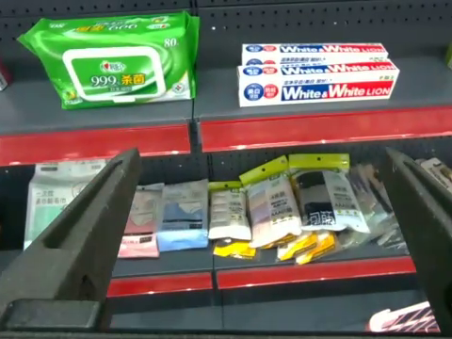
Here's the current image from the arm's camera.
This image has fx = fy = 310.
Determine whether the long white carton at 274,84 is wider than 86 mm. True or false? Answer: False.
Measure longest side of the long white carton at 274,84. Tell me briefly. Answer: Physically, the long white carton at 274,84 is about 198 mm in length.
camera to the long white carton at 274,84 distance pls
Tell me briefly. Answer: The distance from the camera to the long white carton at 274,84 is 385 mm.
